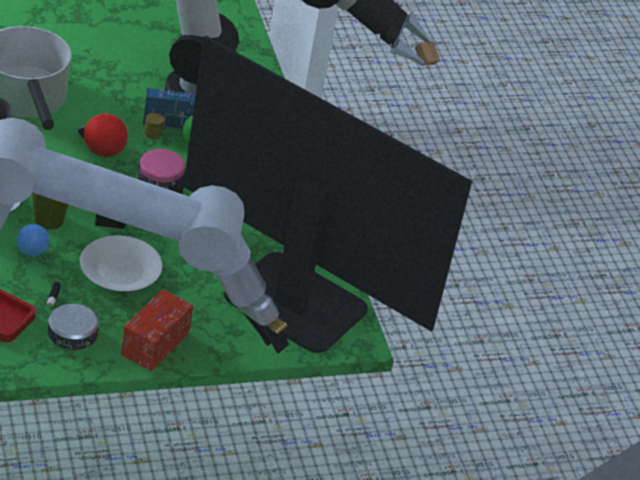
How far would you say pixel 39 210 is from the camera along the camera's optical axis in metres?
3.44

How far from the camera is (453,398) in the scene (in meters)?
4.55

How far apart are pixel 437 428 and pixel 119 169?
47.44 inches

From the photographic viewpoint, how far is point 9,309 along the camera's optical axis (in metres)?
3.30

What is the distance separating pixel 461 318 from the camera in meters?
4.76

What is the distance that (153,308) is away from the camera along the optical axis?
325.9cm

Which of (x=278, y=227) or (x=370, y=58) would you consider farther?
(x=370, y=58)

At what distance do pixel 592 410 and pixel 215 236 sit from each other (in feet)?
6.34

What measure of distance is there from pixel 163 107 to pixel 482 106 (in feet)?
6.22

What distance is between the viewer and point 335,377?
4543 millimetres

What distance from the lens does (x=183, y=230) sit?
2.90 meters

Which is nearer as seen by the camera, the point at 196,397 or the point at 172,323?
the point at 172,323

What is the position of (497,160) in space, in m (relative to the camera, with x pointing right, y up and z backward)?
(0.485, 0.217, -5.266)

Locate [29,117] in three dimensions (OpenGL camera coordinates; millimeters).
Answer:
(-558, 235, -3704)

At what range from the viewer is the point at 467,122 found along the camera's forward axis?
537.6 centimetres

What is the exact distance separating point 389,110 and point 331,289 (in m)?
1.97

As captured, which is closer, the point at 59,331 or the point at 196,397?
the point at 59,331
